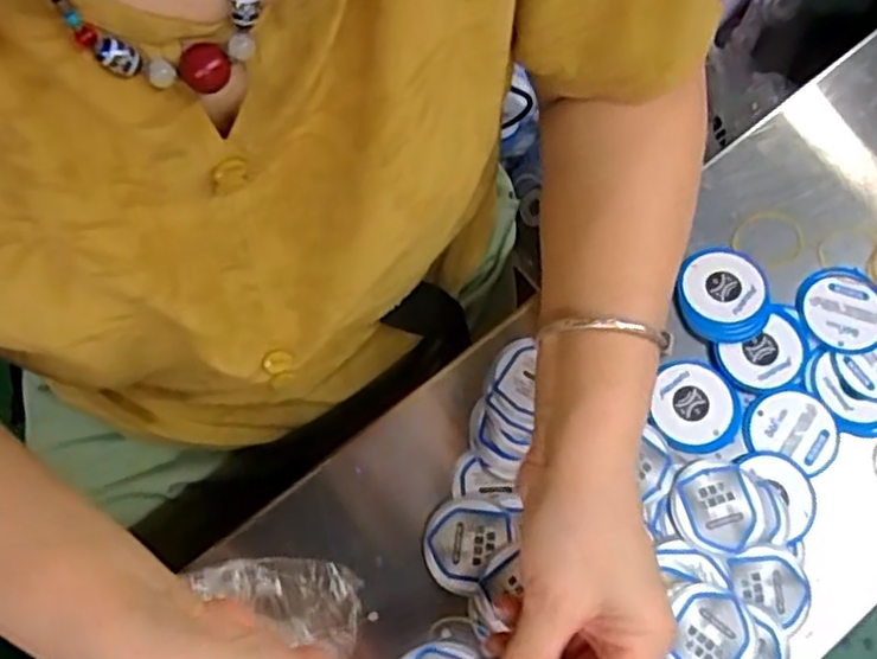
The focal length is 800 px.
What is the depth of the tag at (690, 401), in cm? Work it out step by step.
Edges: (650, 411), (742, 410)
Real size ≈ 5.0 cm
Size in the image = √((742 - 650)² + (411 - 410)²) = 92 px
Depth = focal length × real size / size in the image = 800 × 5.0 / 92 = 43.5 cm
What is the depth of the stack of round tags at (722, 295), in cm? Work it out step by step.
Edges: (675, 297), (769, 297)
Real size ≈ 5.3 cm
Size in the image = 769 - 675 = 94 px
Depth = focal length × real size / size in the image = 800 × 5.3 / 94 = 45.1 cm
